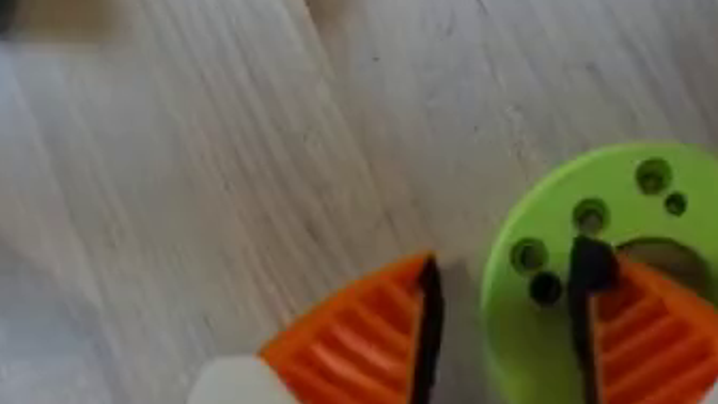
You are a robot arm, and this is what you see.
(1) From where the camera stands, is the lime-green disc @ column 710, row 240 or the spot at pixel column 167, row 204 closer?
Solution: The lime-green disc @ column 710, row 240 is closer.
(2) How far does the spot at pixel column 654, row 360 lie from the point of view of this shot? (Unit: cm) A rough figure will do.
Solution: The depth is 15 cm.
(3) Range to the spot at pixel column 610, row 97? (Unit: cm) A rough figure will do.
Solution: Close to 22 cm.
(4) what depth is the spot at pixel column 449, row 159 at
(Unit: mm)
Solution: I'd say 231 mm.
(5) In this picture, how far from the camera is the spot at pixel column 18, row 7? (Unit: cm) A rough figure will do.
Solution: 27 cm from the camera.
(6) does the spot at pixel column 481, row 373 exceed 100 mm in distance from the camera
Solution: yes
